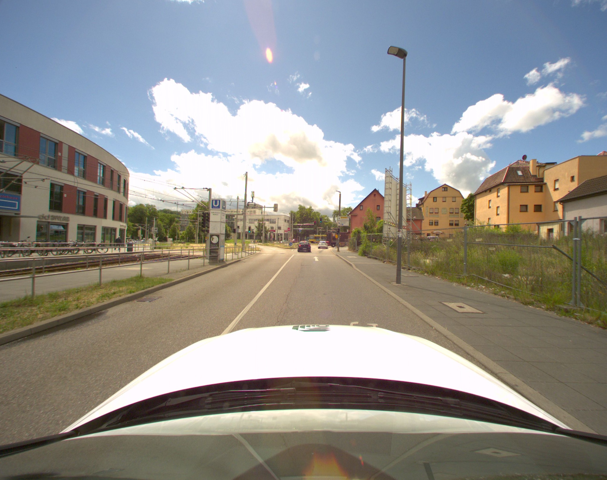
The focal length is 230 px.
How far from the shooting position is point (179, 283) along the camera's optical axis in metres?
7.84

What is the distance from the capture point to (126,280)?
23.7 feet

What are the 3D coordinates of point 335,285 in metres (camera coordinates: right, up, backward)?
(0.92, -1.53, -7.54)

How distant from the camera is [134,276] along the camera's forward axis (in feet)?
25.6

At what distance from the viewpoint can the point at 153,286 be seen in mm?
6805

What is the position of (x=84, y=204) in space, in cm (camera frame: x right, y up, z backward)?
(-2516, 378, -2560)

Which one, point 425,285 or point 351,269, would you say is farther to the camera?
point 351,269

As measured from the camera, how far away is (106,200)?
29.6 metres

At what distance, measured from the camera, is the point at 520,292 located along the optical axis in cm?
552

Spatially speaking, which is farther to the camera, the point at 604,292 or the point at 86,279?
the point at 86,279

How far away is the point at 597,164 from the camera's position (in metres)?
30.0

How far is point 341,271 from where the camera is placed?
36.1ft

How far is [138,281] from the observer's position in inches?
287

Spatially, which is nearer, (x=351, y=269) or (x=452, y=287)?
(x=452, y=287)

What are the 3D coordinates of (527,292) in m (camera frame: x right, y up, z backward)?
(5.41, -1.30, -5.60)

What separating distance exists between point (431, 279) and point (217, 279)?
821cm

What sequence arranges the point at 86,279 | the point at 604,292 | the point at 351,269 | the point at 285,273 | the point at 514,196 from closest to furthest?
1. the point at 604,292
2. the point at 86,279
3. the point at 285,273
4. the point at 351,269
5. the point at 514,196

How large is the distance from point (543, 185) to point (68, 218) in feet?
209

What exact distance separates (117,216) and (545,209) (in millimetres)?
65055

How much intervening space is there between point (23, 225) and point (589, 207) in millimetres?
44955

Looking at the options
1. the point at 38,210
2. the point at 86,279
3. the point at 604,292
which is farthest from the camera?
the point at 38,210

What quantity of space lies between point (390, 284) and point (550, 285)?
12.4 ft

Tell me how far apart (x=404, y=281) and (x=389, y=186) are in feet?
45.3
